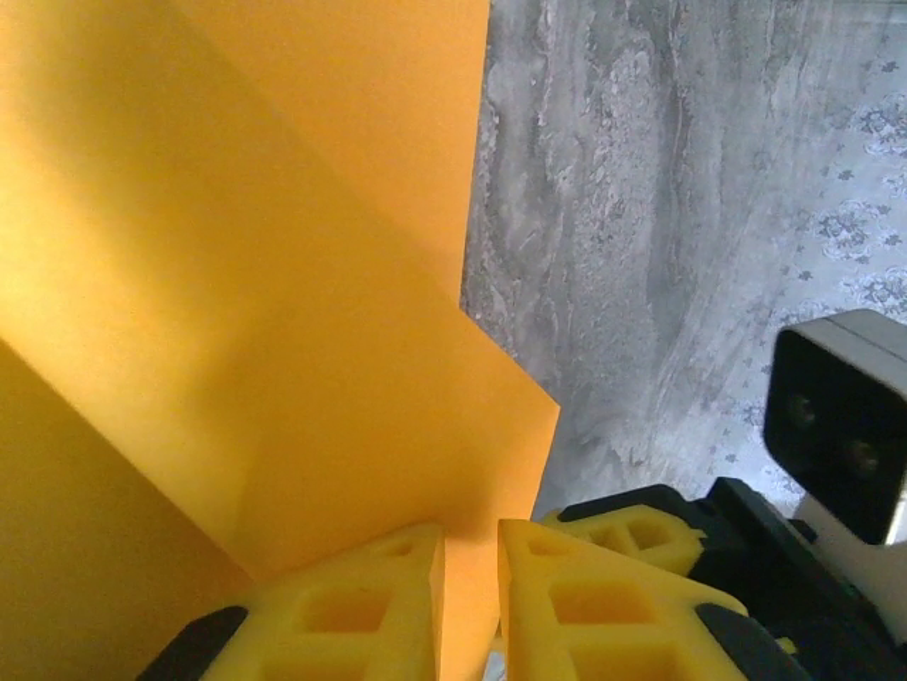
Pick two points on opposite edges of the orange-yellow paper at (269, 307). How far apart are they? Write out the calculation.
Physical size ≈ 3.8 cm
Opposite edges: (125, 456), (369, 204)
Size in the image = sqrt((369 - 125)^2 + (456 - 204)^2) = 351 px
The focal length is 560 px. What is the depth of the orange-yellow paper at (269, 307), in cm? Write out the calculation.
Distance from the camera = focal length * physical size / size in the image = 560 * 3.8 / 351 = 6.1 cm
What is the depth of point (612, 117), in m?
0.13
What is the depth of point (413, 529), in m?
0.08
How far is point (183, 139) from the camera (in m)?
0.05
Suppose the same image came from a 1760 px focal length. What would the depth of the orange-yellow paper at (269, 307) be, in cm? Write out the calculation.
Distance from the camera = focal length * physical size / size in the image = 1760 * 3.8 / 351 = 19.1 cm
